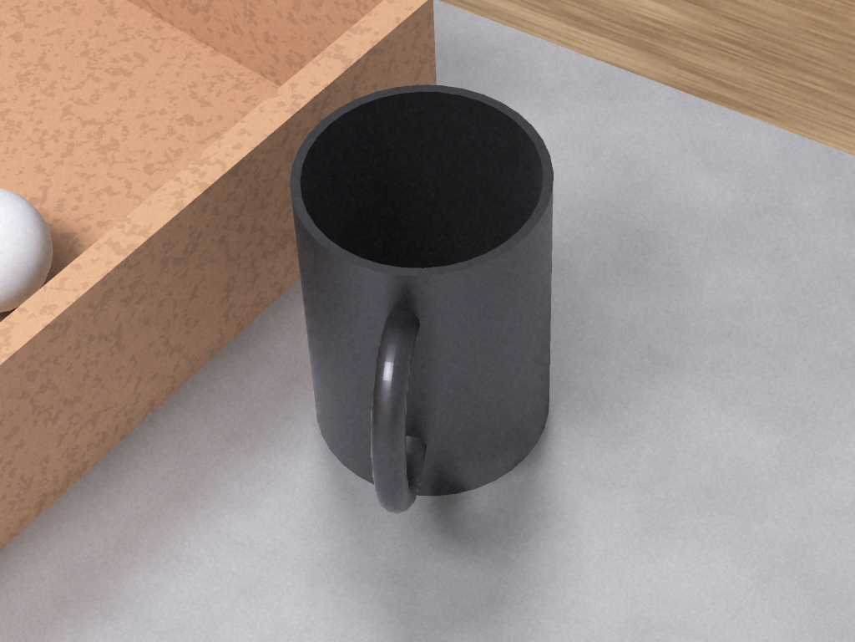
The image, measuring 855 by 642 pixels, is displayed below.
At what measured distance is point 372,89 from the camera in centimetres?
73.4

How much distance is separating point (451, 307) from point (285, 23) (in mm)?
198

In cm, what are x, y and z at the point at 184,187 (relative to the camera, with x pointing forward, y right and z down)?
(68.3, -7.6, -4.2)

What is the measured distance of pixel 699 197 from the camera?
77.5 centimetres

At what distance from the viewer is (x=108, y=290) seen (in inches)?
26.19

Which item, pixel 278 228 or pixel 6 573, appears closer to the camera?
pixel 6 573

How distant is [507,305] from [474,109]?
0.065 m

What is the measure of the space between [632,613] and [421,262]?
5.44 inches

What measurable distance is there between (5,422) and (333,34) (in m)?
0.197

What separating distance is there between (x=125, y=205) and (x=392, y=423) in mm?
202

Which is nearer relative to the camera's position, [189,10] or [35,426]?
[35,426]

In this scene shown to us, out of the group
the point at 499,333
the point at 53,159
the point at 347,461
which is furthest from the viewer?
the point at 53,159

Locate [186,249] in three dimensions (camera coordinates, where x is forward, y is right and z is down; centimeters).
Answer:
(68.9, -7.6, -2.3)

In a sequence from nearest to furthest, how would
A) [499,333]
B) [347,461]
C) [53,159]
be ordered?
[499,333]
[347,461]
[53,159]

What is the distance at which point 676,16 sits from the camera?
3.977ft

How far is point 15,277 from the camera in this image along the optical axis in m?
0.722

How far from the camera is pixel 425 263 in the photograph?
0.722m

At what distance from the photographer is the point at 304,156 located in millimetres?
645

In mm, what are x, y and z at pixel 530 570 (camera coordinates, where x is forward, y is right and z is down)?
(676, 32, 77)

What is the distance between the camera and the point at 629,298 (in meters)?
0.746

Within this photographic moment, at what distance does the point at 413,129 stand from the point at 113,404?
0.131 meters

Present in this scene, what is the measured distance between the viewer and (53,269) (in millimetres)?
759
